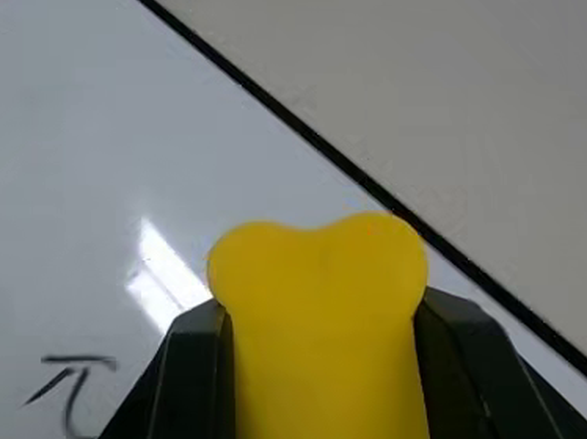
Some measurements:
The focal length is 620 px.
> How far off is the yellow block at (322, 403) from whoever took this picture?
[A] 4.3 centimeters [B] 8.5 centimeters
[B] 8.5 centimeters
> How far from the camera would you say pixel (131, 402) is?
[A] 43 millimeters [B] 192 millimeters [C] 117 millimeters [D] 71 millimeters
[D] 71 millimeters
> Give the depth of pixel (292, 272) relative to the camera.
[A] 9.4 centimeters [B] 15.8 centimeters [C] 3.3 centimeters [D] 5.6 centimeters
[A] 9.4 centimeters
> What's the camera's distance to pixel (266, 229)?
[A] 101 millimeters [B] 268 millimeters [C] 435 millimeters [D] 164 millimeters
[A] 101 millimeters
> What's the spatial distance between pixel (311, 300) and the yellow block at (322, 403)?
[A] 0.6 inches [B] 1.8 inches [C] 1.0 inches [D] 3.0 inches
[A] 0.6 inches
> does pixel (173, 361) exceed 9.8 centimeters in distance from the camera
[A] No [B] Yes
[A] No
